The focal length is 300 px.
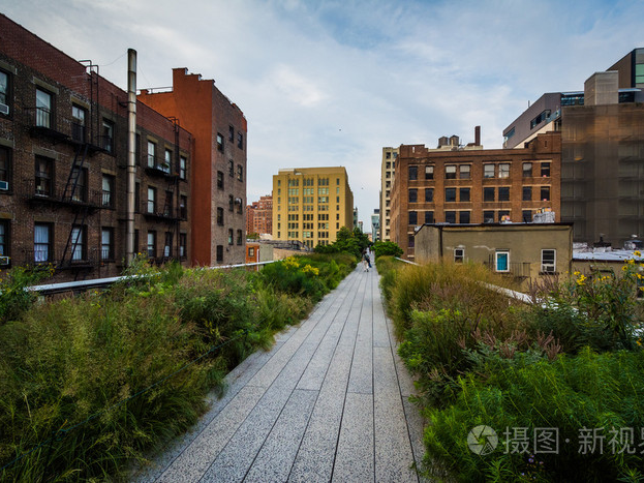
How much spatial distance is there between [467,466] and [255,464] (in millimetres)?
1479

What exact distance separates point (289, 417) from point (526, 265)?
18761 mm

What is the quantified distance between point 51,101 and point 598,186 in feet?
164

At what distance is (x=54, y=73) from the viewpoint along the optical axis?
1408cm

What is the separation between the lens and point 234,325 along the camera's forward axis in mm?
4257

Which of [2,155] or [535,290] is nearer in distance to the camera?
[535,290]

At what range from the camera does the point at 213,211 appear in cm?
2460

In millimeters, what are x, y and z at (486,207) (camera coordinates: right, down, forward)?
(20432, -4221, 36714)

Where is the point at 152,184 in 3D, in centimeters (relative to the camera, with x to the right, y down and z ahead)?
(-1104, -372, 2030)

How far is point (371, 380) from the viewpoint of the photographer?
3634 millimetres

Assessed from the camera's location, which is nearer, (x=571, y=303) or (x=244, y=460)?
(x=244, y=460)

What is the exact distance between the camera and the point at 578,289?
264 centimetres

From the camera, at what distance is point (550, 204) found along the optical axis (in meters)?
35.2

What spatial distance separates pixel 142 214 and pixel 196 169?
272 inches

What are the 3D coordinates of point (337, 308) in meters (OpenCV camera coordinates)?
(0.44, 1.82, 8.18)

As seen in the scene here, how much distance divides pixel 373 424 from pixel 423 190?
38749 mm

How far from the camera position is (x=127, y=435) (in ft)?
6.89

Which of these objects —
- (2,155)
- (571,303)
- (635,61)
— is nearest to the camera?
(571,303)

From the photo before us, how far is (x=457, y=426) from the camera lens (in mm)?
1614

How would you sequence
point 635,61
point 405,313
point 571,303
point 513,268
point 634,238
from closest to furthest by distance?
1. point 571,303
2. point 405,313
3. point 513,268
4. point 634,238
5. point 635,61

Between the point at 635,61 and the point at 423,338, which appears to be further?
the point at 635,61

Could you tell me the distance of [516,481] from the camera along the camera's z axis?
1276 mm

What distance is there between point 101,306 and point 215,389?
61.7 inches
